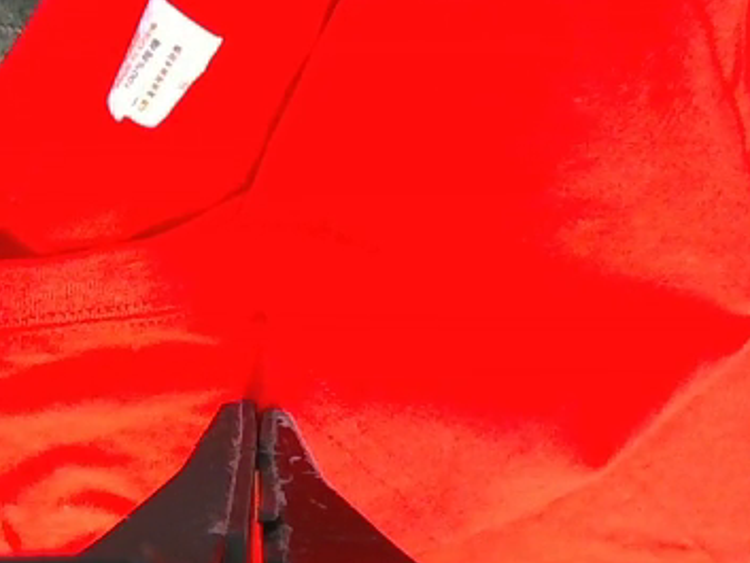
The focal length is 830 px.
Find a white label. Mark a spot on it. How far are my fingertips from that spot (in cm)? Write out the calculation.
Where the fingertips would meet: at (260, 425), depth ≈ 14.9 cm
White label: at (171, 54), depth ≈ 17.6 cm
Ahead = object depth − fingertip depth = 17.6 − 14.9 = 2.7 cm
Right of the fingertips ≈ -1.9 cm
Down from the fingertips ≈ -7.6 cm
Distance = √(ahead² + right² + down²) = √(2.7² + (-1.9)² + (-7.6)²) = 8.3 cm
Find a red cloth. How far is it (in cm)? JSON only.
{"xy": [544, 188], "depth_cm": 22.8}
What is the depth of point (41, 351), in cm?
21.1
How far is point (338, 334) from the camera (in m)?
0.235
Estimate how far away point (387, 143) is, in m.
0.216
